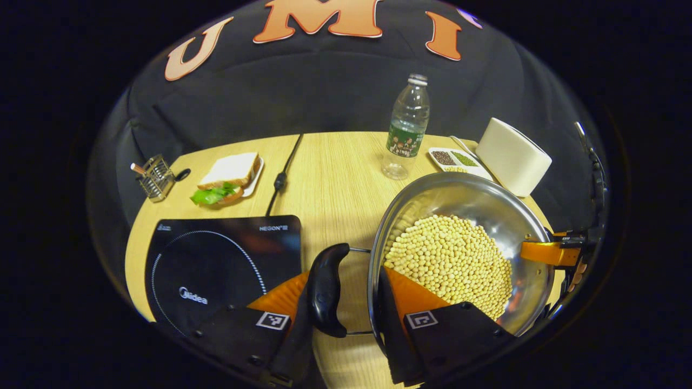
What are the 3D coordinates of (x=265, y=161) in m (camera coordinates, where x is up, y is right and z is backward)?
(0.088, -0.173, -0.339)

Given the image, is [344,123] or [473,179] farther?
[344,123]

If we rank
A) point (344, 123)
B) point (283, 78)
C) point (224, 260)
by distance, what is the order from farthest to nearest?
point (344, 123), point (283, 78), point (224, 260)

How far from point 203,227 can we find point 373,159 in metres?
0.330

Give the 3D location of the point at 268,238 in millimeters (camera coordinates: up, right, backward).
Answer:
(-49, -79, -162)

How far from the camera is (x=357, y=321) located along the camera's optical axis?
0.448ft

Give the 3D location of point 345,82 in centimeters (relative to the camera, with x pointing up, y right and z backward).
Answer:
(34.5, 0.2, -36.3)

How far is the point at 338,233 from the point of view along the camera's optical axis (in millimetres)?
221

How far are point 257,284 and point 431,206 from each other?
0.694ft

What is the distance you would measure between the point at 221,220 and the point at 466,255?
30.1cm

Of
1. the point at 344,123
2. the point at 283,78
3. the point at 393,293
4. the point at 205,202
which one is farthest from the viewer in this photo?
the point at 344,123

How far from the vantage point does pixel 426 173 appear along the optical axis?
0.320 meters

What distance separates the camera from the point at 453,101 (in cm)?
37.8

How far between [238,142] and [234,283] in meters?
0.460

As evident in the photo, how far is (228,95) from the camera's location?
1.040 feet

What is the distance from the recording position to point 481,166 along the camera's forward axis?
1.086ft

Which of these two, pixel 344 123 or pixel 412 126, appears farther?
pixel 344 123

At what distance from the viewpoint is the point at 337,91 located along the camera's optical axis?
38.3 cm

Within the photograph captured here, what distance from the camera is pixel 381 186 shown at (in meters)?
0.288

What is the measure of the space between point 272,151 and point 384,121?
1.114 feet

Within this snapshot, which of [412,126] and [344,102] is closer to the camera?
[412,126]

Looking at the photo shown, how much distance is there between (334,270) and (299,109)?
0.465m

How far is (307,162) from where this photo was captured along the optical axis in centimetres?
33.5
